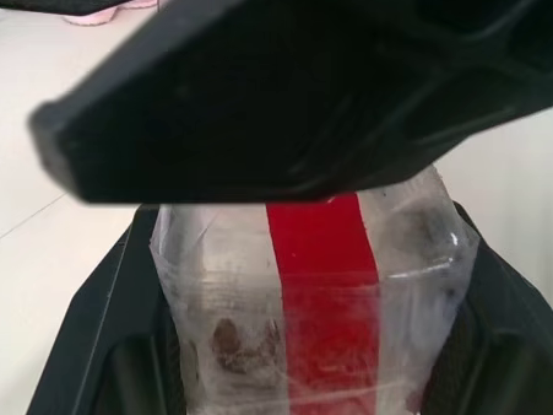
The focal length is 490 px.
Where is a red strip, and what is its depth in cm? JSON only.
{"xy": [326, 265], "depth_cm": 5.9}
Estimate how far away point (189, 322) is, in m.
0.062
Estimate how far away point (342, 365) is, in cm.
6.3
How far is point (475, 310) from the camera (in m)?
0.059
